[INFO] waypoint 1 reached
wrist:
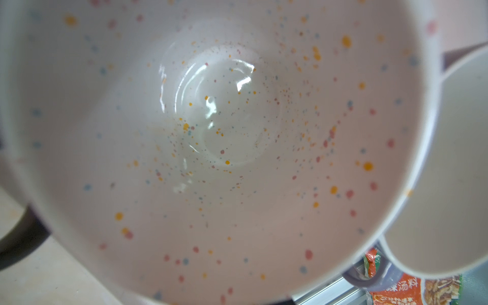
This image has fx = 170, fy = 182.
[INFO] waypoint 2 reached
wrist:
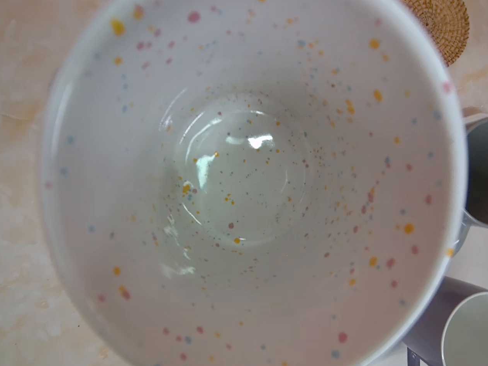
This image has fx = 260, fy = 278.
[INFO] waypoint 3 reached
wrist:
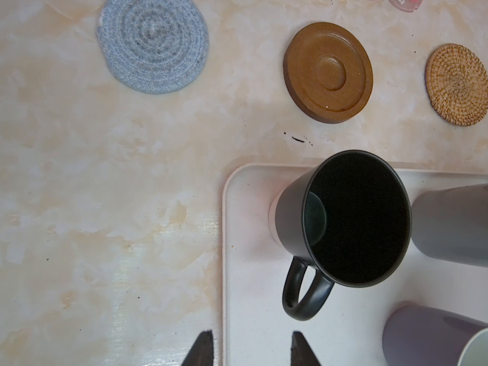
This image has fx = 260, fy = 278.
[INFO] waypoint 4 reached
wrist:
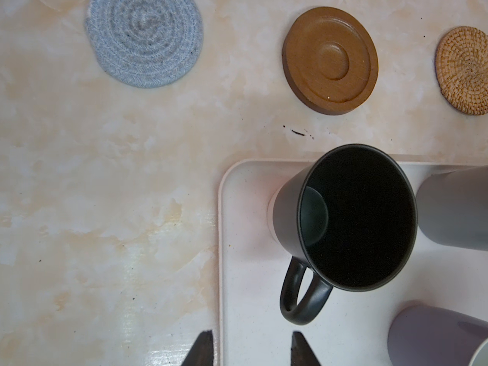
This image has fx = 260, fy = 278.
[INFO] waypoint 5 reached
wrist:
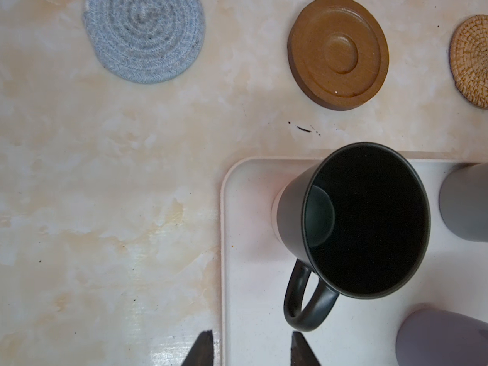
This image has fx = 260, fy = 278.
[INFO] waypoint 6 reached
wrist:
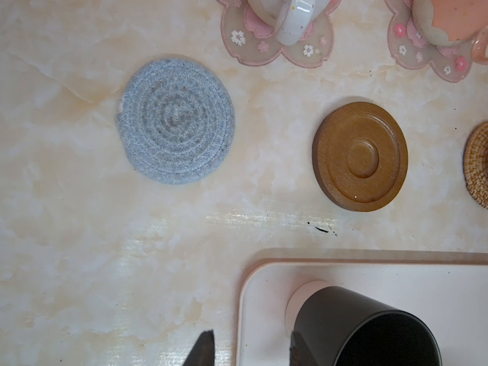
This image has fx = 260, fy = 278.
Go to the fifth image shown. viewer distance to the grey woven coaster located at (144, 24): 0.245 metres
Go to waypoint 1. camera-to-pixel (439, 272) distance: 0.073 metres
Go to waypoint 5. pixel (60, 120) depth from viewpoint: 0.232 metres
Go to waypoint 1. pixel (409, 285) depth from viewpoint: 0.179 metres
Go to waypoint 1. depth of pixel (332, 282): 0.192 metres
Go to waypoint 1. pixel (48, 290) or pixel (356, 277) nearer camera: pixel (356, 277)
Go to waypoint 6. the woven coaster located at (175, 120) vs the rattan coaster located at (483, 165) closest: the woven coaster
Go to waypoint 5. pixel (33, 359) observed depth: 0.210 metres
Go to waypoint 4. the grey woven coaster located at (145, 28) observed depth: 0.255 metres
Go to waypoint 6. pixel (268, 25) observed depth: 0.268 metres
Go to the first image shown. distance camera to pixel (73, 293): 0.146 metres
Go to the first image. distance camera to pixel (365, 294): 0.204 metres
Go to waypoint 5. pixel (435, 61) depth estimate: 0.301 metres
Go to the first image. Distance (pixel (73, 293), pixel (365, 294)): 0.303 metres
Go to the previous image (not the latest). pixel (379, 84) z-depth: 0.274 metres
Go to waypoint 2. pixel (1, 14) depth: 0.284 metres
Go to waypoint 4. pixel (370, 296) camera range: 0.270 metres
